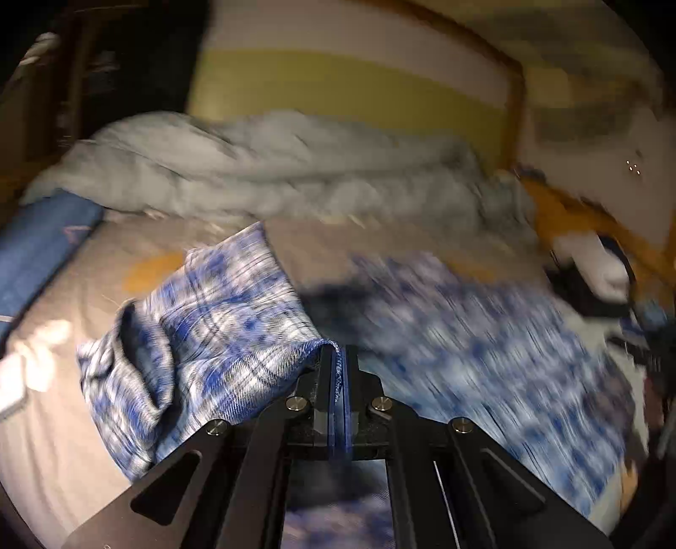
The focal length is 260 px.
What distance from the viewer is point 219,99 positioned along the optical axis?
2.211 feet

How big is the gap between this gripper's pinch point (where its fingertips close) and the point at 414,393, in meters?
0.15

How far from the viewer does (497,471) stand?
4.2cm

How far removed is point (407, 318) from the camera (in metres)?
0.34

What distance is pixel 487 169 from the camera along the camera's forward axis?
3.635 feet

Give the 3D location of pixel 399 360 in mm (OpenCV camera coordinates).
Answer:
(70, 84, 274)

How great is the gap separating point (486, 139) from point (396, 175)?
0.83 meters

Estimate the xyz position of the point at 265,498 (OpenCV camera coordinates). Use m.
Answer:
(-0.014, 0.042, 0.037)

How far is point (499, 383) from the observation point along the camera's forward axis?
0.803 ft

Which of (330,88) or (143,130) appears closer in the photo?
(143,130)

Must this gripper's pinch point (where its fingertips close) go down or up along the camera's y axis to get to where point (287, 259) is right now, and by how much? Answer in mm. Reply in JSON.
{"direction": "up", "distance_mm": 80}

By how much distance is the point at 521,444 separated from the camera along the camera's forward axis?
0.17 metres

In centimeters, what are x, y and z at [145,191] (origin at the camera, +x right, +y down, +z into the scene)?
(-47.1, -23.0, 48.2)

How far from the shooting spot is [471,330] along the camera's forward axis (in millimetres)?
327

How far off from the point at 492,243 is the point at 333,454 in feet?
2.66

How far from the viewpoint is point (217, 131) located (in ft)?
1.70

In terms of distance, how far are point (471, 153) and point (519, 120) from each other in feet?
1.74

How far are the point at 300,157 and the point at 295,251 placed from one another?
0.773 ft

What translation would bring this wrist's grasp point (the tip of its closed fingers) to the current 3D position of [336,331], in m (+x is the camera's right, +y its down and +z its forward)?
(0.000, 0.021, 0.177)

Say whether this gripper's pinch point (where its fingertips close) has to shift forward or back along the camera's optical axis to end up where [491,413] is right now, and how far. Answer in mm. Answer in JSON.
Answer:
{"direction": "forward", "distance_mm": 80}

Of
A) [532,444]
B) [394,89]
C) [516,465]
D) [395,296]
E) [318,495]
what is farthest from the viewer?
[394,89]

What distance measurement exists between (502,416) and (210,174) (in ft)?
2.20

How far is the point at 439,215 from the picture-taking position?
679 millimetres

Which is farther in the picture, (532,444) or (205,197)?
(205,197)

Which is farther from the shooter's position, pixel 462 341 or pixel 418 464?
pixel 462 341

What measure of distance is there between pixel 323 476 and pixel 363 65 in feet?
3.72

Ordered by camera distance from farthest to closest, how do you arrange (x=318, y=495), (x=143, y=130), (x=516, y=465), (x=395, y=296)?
(x=143, y=130) > (x=395, y=296) > (x=318, y=495) > (x=516, y=465)
